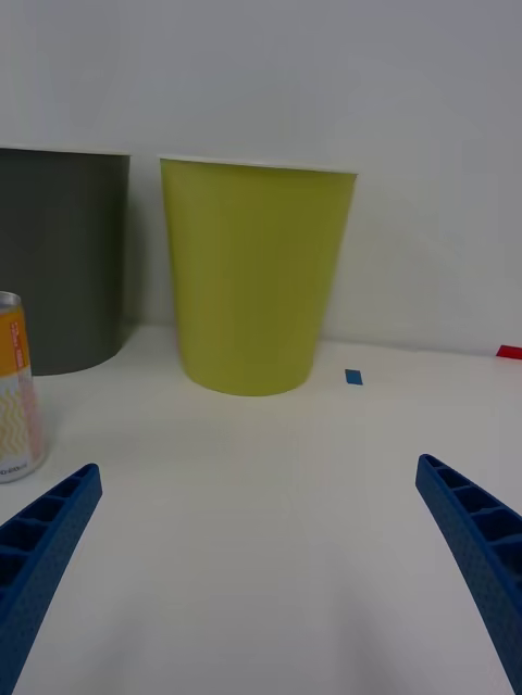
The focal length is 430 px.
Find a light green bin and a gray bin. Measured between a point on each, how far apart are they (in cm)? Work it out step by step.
Light green bin: at (255, 278), depth ≈ 39.5 cm
Gray bin: at (61, 262), depth ≈ 41.7 cm
Gap in the image plane ≈ 19.2 cm
Depth gap = 41.7 − 39.5 = 2.2 cm
Distance = √(gap in the image plane² + depth gap²) = √(19.2² + 2.2²) = 19.3 cm
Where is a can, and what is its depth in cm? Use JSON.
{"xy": [20, 391], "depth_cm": 29.4}
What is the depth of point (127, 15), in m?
0.46
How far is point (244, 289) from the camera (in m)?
0.40
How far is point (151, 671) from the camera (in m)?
0.21
